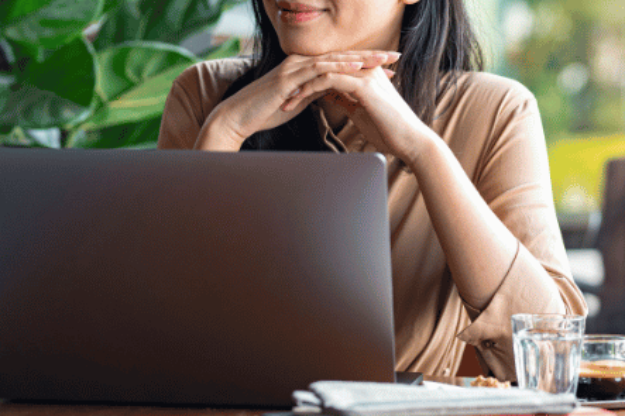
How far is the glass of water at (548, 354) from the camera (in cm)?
215.3
